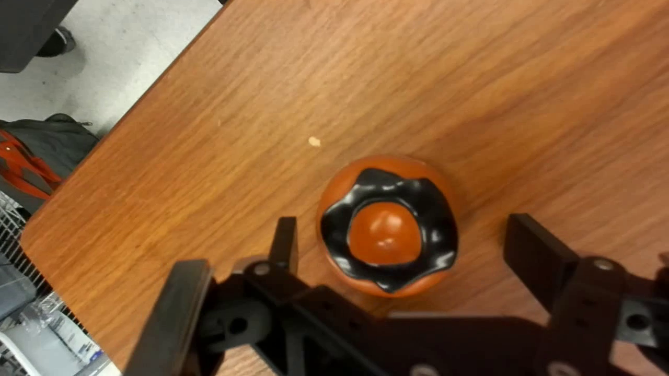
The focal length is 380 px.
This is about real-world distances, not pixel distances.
<question>Tell me how far it is between the point at (2,92) and the point at (572,227). Tell me briefly.</question>
<answer>My estimate is 148.2 centimetres.</answer>
<question>From where this photo was taken, how far away is the point at (361,274)? Tell me briefly.</question>
<answer>16.0 centimetres.</answer>
<question>Distance from the point at (424,118) to the point at (272,67)? Tell me briefly.</question>
<answer>Around 7.4 centimetres, point to point.</answer>
<question>The point at (133,273) vs the point at (359,163): is the first one farther from the camera?</question>
<answer>Yes</answer>
<question>How far does the camera sit from the point at (2,92)? Tell me briefly.</question>
<answer>That's 113.0 centimetres.</answer>
